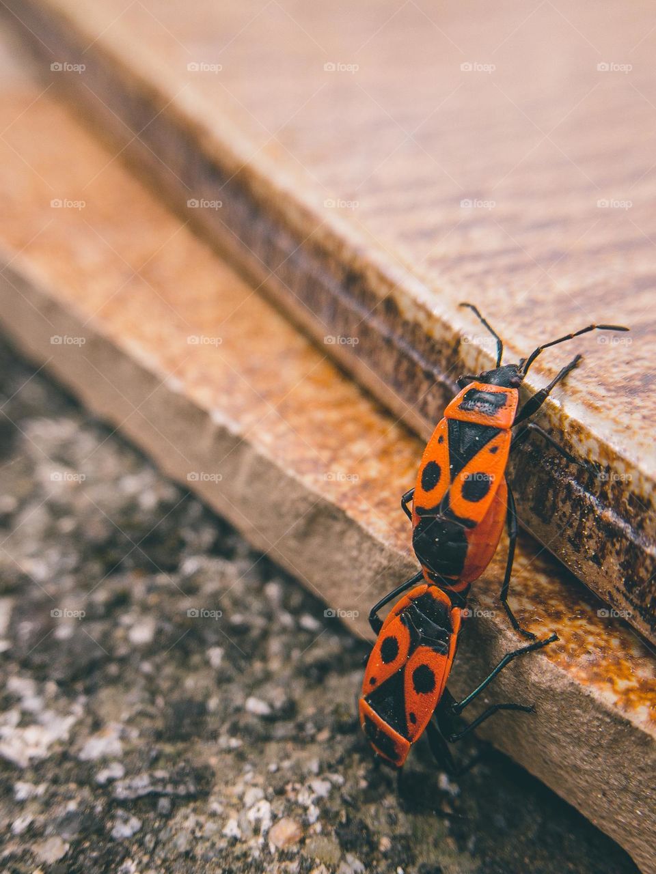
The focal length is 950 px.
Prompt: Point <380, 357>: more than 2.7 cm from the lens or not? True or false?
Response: true

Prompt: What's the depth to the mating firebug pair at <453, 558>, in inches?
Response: Roughly 1.6 in from the viewpoint.

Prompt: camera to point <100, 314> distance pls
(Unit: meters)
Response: Point <100, 314> sits about 0.057 m away.

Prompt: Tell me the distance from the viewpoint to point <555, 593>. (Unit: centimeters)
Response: Close to 4.2 cm.

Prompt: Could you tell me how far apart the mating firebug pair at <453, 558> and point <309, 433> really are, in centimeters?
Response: 1.3 cm

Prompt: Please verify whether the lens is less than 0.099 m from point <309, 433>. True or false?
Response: true

